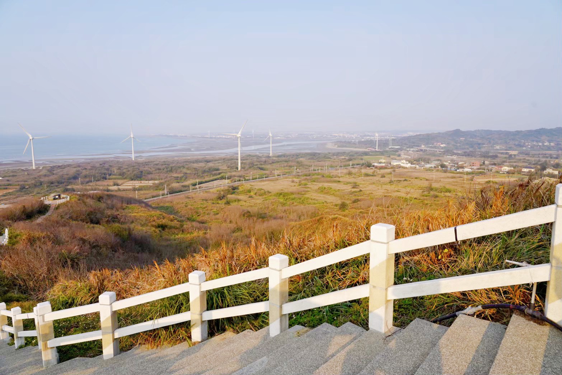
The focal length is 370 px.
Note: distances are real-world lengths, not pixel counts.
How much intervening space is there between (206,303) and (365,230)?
359cm

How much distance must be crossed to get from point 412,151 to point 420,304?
2880 inches

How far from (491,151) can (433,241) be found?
51356 mm

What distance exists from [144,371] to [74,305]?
563cm

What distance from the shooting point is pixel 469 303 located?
4438mm

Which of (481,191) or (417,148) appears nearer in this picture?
(481,191)

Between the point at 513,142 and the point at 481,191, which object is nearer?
the point at 481,191

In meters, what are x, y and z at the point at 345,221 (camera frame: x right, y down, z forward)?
(1.85, 0.97, 10.67)

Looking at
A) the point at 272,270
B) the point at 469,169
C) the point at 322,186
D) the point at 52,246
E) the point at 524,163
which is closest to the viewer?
the point at 272,270

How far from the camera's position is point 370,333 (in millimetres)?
3705

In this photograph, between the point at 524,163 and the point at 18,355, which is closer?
the point at 18,355

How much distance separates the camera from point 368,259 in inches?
254

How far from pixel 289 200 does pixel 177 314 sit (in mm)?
36186

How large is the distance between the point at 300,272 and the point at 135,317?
4603 mm

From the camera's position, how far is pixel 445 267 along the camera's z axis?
588 cm

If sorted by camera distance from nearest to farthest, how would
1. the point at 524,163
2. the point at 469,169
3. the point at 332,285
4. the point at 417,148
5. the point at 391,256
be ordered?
1. the point at 391,256
2. the point at 332,285
3. the point at 524,163
4. the point at 469,169
5. the point at 417,148

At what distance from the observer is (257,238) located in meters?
18.0

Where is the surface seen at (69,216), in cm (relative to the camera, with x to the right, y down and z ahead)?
(-1383, 188, 2444)

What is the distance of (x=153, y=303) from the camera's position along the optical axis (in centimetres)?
664

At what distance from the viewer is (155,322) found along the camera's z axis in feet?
17.4

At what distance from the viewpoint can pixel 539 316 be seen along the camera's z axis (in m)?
3.26

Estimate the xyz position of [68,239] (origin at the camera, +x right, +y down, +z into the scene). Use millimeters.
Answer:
(-9085, 2219, 16031)

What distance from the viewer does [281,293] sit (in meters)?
4.26
